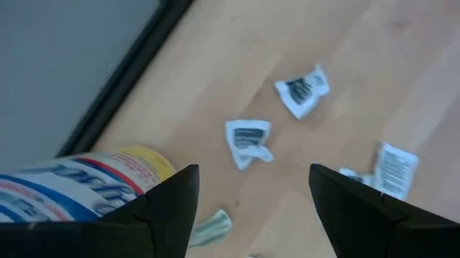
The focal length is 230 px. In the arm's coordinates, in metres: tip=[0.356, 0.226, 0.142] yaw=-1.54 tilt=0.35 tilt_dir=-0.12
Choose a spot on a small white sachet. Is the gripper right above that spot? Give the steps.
Small white sachet: pixel (302, 90)
Going straight down, the gripper lands at: (235, 149)
Error right in the picture ≈ 0.071 m
Error up in the picture ≈ 0.062 m
Picture right, in the arm's axes = (cos(yaw), sin(yaw)) = (cos(-1.54), sin(-1.54)) = (0.031, -1.000)
Picture up, in the arm's axes = (-sin(yaw), cos(yaw)) = (1.000, 0.031)
Move = error right · picture right + error up · picture up = 0.071 · (0.031, -1.000) + 0.062 · (1.000, 0.031) = (0.064, -0.069) m
Target = tip + move = (0.356, 0.226) + (0.064, -0.069) = (0.420, 0.157) m
Length of the move = √(0.064² + (-0.069)²) = 0.094 m
Lined up (within 0.02 m)? 0.094 ≥ 0.02, so no
